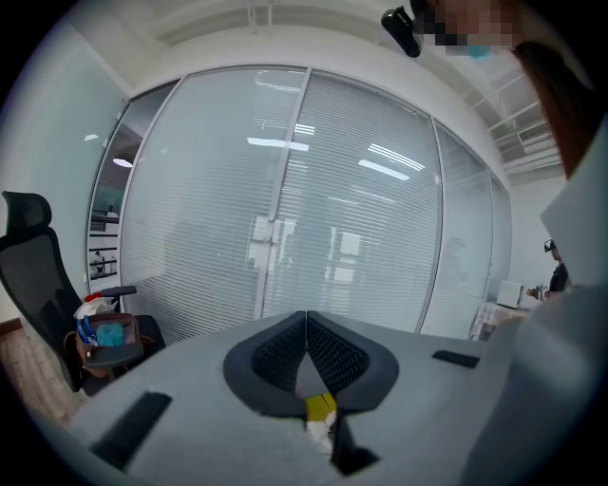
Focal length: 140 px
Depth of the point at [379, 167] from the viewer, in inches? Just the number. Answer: 28.4
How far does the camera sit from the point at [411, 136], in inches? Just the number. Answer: 29.4
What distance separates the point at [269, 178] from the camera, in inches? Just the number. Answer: 26.0
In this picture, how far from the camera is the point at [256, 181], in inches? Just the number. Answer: 25.8
